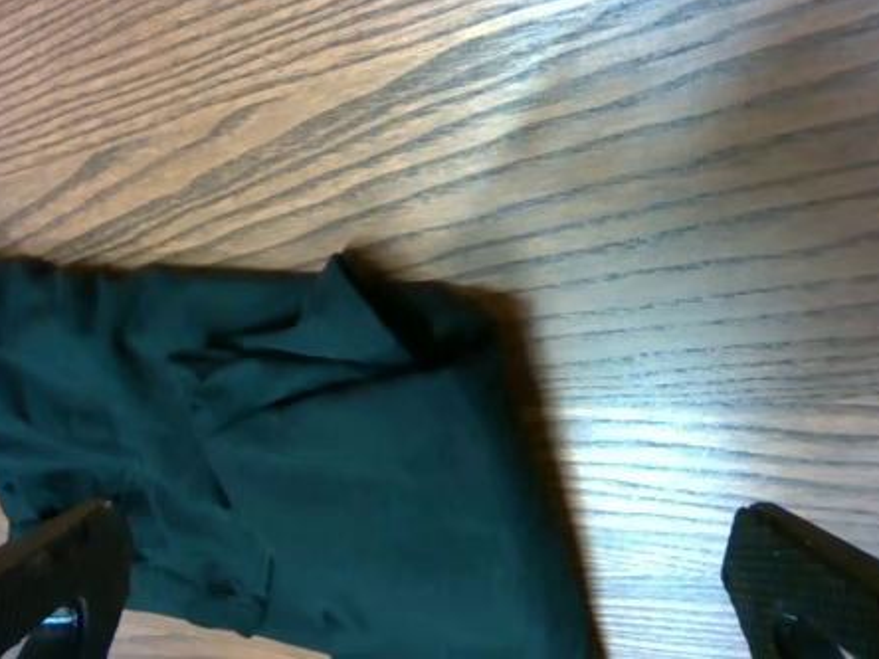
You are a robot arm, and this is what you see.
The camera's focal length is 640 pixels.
Measured along the approach axis, the fingertips are short of the black fabric at (x=278, y=410) by 0.12 meters.
In the photo, the black fabric at (x=278, y=410) is found to the left of the gripper.
